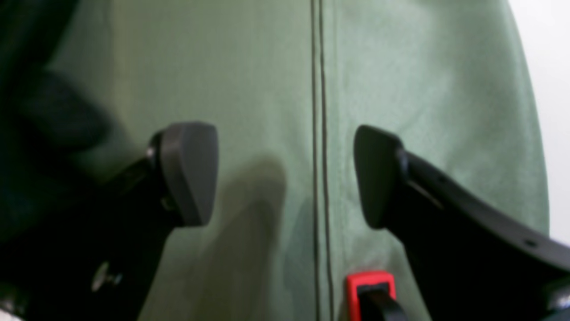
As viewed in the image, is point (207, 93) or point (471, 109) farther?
point (471, 109)

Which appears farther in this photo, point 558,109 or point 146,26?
point 558,109

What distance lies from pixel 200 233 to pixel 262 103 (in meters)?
0.088

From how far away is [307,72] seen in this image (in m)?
0.168

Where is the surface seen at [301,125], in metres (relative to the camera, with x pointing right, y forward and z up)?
(0.011, 0.162, 0.023)

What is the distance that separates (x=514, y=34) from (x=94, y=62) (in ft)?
1.001

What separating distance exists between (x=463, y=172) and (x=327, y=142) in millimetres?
104

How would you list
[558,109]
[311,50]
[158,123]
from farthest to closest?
1. [558,109]
2. [311,50]
3. [158,123]

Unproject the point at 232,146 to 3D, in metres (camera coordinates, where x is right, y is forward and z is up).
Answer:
(-0.033, 0.151, 0.009)

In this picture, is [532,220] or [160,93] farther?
[532,220]

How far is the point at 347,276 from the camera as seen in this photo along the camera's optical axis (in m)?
0.151

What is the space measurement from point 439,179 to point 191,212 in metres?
0.076

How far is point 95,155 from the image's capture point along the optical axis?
5.35 inches

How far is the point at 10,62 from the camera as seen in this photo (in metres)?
0.128

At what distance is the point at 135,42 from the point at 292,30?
0.101 metres

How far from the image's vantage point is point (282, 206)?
15.2 centimetres

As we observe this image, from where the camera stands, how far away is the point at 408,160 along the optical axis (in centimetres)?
7.4

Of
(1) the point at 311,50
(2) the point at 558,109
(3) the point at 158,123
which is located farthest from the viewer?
(2) the point at 558,109

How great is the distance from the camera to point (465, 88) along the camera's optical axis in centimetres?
18.5

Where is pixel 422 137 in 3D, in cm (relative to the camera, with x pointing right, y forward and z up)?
(10.0, 17.7, 1.7)

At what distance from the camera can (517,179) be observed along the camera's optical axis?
0.177 meters

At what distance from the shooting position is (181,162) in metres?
0.070

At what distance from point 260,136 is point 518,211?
0.633ft
